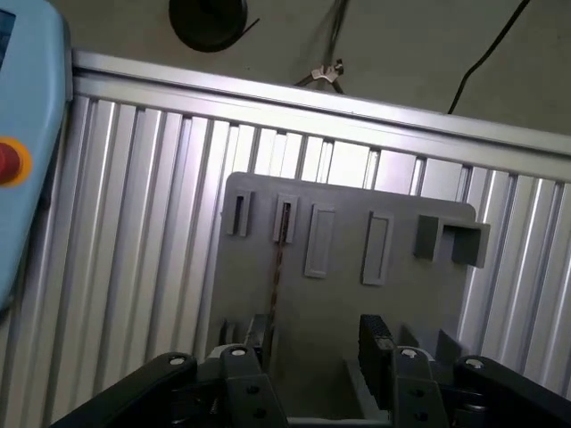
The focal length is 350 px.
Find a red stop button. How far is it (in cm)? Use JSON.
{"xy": [11, 162], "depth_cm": 24.9}
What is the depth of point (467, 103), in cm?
106.6
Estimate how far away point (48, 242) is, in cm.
29.7
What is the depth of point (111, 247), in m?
0.30
